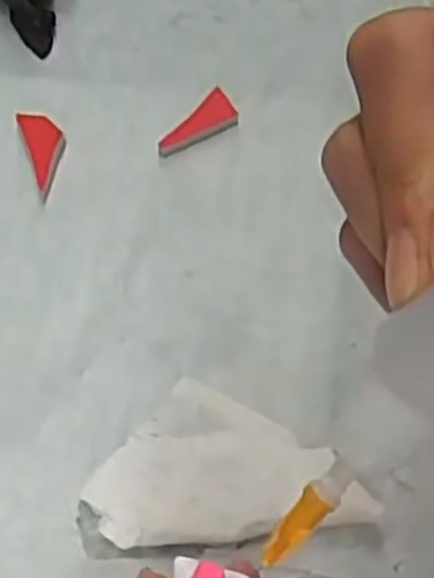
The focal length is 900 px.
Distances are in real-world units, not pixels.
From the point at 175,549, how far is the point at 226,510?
0.062ft

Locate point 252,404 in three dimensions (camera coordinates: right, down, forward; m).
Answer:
(0.011, 0.037, 0.287)

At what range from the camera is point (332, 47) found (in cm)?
36.7

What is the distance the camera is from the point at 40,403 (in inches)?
11.47

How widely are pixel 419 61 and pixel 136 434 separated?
0.556ft

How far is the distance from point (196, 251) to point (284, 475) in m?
0.090

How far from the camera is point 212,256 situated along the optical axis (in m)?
0.318

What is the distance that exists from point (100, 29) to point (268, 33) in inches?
2.77

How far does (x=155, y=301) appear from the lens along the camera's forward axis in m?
0.309

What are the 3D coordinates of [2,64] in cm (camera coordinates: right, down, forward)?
(-8.7, -9.1, 37.3)

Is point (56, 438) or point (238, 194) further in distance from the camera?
point (238, 194)

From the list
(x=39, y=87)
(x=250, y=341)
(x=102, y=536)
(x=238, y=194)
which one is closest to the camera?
(x=102, y=536)

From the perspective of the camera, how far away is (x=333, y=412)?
28.4cm

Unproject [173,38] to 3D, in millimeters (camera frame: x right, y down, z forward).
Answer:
(-18, -104, 380)

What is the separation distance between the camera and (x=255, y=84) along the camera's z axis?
35.7 centimetres

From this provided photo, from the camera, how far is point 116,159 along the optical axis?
0.345 meters

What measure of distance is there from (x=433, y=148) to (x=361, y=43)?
0.022m

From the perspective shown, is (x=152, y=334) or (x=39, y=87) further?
(x=39, y=87)

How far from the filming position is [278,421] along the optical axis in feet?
0.929

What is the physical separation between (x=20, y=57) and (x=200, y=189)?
0.337 ft

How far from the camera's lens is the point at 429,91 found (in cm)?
14.8

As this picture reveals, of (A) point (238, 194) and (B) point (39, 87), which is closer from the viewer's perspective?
(A) point (238, 194)

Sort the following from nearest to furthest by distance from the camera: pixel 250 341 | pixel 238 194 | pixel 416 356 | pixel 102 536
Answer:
pixel 416 356 → pixel 102 536 → pixel 250 341 → pixel 238 194
